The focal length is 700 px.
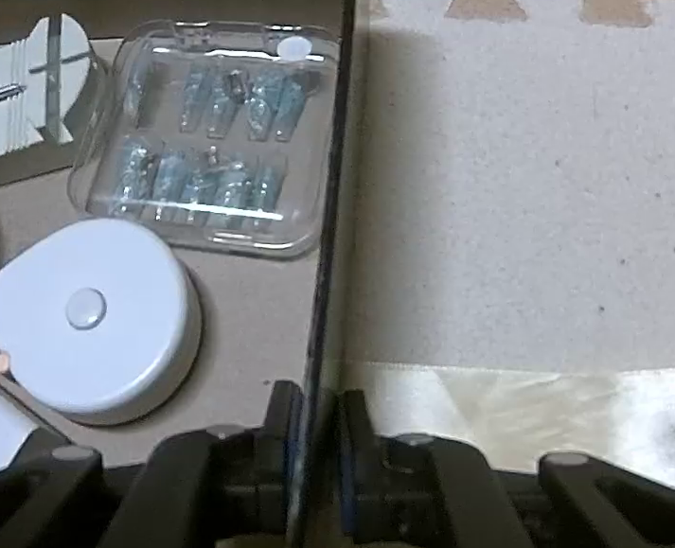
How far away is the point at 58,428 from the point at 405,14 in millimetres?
169

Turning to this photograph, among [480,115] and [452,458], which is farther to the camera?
[480,115]

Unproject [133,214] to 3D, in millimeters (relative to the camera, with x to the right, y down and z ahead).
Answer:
(-58, -17, 193)

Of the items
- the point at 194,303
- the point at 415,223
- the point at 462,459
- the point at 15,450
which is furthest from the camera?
the point at 415,223

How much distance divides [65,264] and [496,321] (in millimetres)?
113

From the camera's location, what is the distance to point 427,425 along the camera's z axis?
16.9cm

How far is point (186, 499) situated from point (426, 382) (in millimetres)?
105

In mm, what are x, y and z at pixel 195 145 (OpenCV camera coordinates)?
(-41, -37, 200)

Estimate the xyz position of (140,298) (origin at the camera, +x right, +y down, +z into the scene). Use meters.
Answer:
(-0.048, 0.006, 0.167)

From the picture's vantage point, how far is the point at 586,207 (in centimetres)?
19.3

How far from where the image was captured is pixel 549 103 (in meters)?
0.21

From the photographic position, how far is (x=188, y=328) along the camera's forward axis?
0.17 meters

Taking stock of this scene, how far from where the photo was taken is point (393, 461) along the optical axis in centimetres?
9.8

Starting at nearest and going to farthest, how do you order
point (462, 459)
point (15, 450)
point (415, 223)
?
point (462, 459), point (15, 450), point (415, 223)

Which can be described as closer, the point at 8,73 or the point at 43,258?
the point at 43,258

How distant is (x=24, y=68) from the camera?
20.0 cm

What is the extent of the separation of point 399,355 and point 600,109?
10.2 centimetres

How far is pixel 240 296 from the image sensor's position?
0.18m

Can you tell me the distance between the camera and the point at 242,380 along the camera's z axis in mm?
176

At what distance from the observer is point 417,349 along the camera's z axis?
0.588 feet

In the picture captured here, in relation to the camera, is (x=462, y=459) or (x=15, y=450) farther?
(x=15, y=450)

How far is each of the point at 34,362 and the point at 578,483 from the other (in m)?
0.13

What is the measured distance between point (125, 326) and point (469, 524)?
0.11 metres
